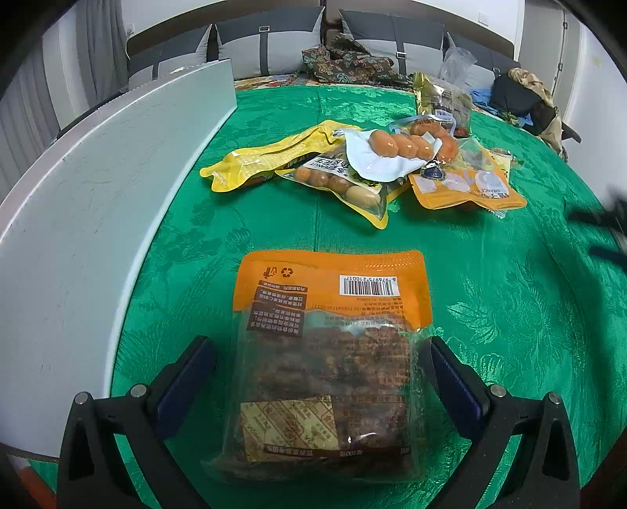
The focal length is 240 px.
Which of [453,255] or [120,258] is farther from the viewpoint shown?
[453,255]

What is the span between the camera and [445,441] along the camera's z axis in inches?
3.20

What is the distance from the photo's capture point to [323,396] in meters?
0.09

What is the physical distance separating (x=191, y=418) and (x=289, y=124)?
323 millimetres

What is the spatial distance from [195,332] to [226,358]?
0.080 ft

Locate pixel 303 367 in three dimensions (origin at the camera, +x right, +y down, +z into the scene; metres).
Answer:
(-0.005, 0.040, 0.092)

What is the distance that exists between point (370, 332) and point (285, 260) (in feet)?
0.21

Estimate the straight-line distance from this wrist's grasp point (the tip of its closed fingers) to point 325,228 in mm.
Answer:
68

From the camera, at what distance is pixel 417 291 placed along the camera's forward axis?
0.12m

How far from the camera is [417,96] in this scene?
0.24m

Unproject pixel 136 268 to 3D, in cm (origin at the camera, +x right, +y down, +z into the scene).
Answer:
(-12.5, 0.0, 13.4)

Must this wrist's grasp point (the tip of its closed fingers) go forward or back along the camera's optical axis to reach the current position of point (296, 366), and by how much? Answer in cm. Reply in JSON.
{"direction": "back", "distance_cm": 3.8}

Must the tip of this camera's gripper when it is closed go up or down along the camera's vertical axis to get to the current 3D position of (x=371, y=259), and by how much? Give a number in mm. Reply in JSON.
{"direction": "up", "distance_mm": 40}

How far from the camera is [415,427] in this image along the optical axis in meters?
0.08

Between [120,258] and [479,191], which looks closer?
[120,258]

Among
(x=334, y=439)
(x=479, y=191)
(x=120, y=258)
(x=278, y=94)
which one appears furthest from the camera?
(x=278, y=94)

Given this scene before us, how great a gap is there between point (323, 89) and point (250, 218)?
0.42 meters

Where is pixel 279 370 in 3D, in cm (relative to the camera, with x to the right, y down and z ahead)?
(-1.5, 4.1, 9.1)

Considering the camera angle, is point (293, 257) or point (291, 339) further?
point (293, 257)

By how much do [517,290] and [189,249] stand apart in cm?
23.4

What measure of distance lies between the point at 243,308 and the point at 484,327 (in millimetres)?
138

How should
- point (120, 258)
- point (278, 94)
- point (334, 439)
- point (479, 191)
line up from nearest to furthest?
1. point (334, 439)
2. point (120, 258)
3. point (479, 191)
4. point (278, 94)

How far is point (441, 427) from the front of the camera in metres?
0.09

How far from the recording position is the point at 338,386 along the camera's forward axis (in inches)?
3.45

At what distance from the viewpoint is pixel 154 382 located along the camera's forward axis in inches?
2.57

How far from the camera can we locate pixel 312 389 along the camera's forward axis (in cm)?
8.6

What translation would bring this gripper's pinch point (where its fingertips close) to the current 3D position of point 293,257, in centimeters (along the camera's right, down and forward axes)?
(-1.3, -4.1, 1.0)
